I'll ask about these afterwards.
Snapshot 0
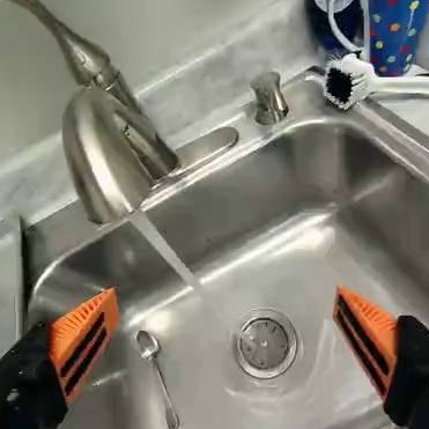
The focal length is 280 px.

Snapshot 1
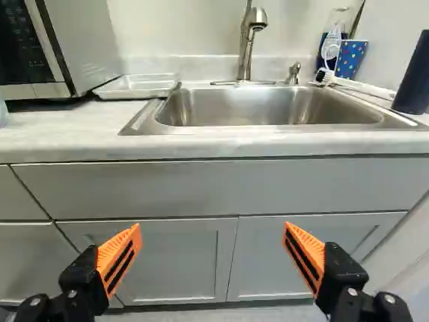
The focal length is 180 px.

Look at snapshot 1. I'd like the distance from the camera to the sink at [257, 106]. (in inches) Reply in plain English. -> Seen from the camera, the sink at [257, 106] lies at a depth of 28.4in.
